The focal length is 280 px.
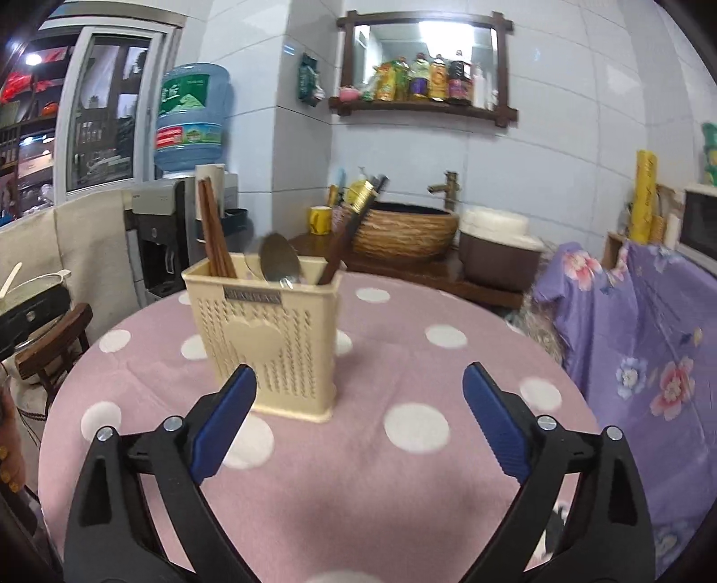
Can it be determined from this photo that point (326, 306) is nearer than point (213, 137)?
Yes

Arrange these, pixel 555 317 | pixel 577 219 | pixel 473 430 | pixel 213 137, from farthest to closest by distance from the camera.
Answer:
pixel 577 219 > pixel 213 137 > pixel 555 317 > pixel 473 430

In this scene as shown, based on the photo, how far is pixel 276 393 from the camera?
0.832 feet

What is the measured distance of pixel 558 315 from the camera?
0.56 meters

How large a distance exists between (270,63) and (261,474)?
1.06 meters

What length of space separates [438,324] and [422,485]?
307 mm

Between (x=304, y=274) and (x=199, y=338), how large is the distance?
0.787ft

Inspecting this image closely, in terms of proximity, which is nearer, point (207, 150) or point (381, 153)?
point (207, 150)

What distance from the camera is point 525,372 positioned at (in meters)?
0.34

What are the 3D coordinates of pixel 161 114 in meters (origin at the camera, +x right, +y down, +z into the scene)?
(-0.647, -0.573, 0.586)

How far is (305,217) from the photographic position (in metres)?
1.06

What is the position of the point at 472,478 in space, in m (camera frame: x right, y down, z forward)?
(0.105, 0.176, 0.197)

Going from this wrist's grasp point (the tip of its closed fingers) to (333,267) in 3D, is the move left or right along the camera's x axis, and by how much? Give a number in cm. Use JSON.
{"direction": "left", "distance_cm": 2.3}

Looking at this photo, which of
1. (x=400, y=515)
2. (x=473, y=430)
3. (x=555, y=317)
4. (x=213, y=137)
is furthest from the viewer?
(x=213, y=137)

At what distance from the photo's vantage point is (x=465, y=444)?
0.775 feet

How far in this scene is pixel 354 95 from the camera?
2.971ft

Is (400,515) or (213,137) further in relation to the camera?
(213,137)

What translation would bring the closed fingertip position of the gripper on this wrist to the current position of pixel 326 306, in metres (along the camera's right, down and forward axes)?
(-0.025, -0.024, 0.078)

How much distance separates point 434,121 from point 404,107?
130 millimetres

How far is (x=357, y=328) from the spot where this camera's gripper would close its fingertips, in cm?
31.5

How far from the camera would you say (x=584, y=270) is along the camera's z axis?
1.736 feet

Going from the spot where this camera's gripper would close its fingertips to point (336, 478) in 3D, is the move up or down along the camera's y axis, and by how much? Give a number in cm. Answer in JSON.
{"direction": "down", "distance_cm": 13.0}

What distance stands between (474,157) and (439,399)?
0.96 m

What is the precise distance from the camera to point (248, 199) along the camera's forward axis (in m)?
0.88

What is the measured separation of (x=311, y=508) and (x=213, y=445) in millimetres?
165

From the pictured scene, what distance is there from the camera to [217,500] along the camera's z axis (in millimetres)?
158

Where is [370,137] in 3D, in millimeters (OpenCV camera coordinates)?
(47, -639, 1034)
